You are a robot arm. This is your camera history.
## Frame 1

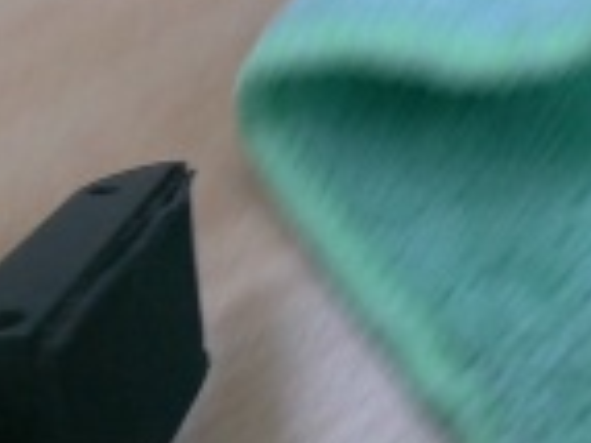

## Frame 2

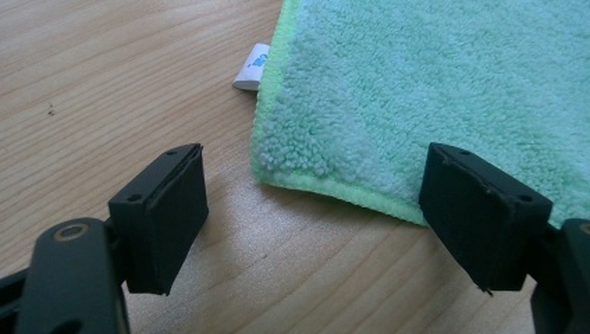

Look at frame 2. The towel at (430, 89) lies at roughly 112 millimeters from the camera.
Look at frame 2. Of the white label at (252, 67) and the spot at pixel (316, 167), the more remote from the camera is the white label at (252, 67).
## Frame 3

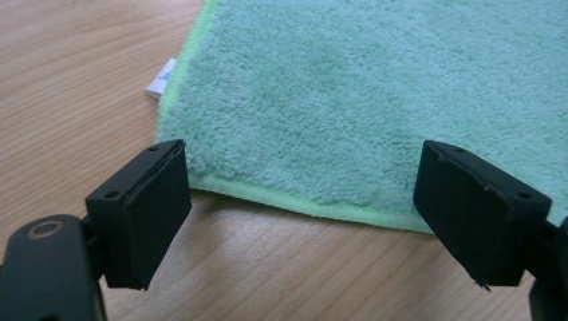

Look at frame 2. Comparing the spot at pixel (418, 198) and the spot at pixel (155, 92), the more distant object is the spot at pixel (155, 92).
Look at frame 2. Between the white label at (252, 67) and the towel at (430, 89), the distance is 69 millimeters.
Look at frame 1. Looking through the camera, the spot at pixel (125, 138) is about 135 millimeters away.
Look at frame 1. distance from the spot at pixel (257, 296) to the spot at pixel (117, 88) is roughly 40 millimeters
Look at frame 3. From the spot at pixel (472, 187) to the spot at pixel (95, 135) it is 141 millimeters.
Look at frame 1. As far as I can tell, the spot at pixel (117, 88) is 138 millimeters from the camera.
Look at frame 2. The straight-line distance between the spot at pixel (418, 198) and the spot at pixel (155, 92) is 109 millimeters.
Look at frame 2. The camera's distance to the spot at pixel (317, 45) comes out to 113 millimeters.
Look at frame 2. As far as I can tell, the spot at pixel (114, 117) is 120 millimeters from the camera.
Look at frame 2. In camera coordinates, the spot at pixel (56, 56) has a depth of 133 millimeters.
